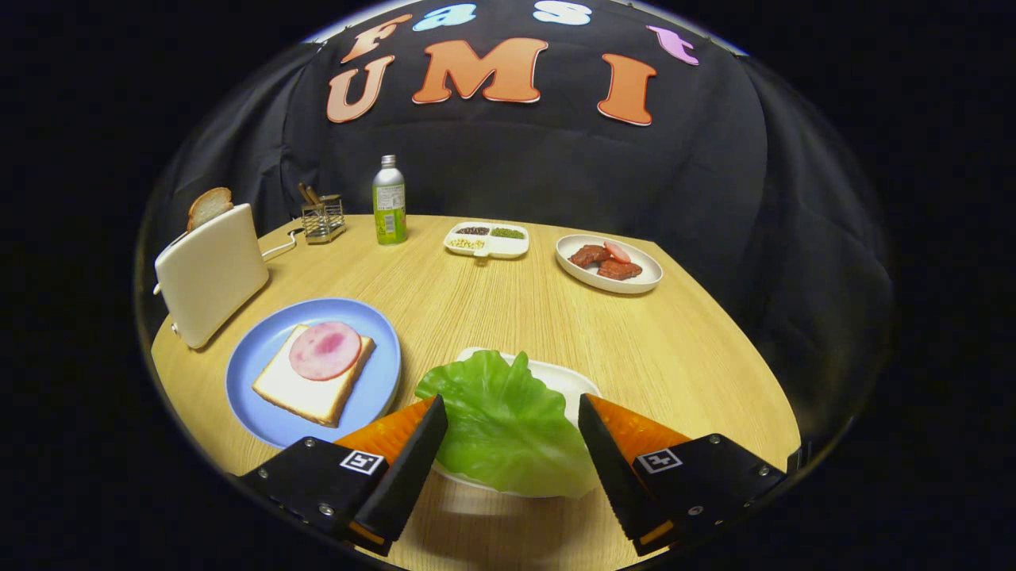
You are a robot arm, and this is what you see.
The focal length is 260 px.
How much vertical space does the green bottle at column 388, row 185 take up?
Around 0.190m
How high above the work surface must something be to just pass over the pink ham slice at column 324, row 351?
Around 0.031m
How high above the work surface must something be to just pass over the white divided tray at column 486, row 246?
Around 0.018m
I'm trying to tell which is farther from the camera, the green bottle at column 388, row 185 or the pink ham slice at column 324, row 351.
The green bottle
